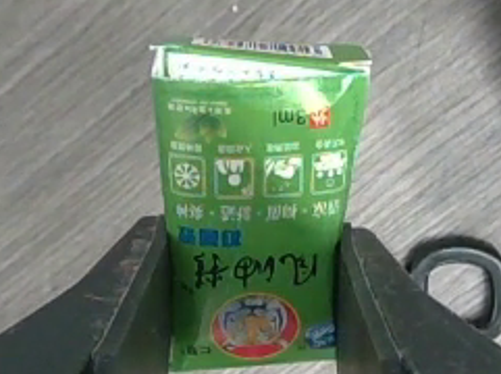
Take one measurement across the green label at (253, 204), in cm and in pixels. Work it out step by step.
Physical size ≈ 2.9 cm
Edges: (167, 204), (346, 204)
Size in pixels = 346 - 167 = 179 px
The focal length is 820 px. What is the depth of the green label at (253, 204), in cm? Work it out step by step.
Depth = focal length × physical size / size in pixels = 820 × 2.9 / 179 = 13.3 cm
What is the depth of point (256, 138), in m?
0.125
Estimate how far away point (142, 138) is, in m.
0.236
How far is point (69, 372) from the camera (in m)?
0.079
